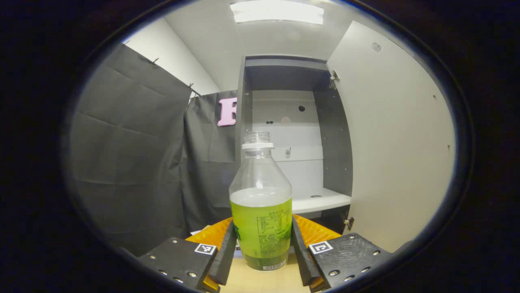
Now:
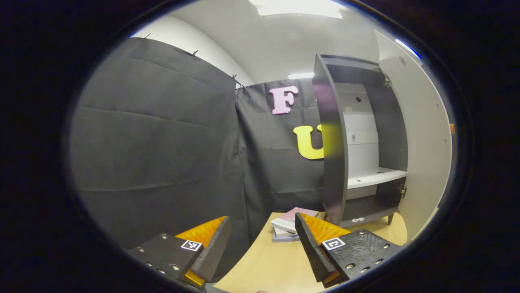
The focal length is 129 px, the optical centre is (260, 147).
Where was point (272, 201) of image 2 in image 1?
[209, 214]
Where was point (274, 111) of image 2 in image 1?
[219, 123]
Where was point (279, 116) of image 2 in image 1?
[224, 128]
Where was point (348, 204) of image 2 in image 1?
hidden
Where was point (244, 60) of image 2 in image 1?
[214, 70]
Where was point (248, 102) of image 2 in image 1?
[196, 112]
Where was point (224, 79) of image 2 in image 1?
[179, 88]
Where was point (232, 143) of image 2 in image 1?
[173, 152]
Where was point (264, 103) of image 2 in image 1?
[211, 114]
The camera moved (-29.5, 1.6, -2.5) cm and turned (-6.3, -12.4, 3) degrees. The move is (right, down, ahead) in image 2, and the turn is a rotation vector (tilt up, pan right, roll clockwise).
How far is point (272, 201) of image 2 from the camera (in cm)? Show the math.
In image 1: (209, 214)
Lens distortion: too large to triangulate
Depth ≈ 108.9 cm
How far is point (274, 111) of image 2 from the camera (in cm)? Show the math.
In image 1: (219, 123)
Lens distortion: too large to triangulate
Depth ≈ 127.7 cm
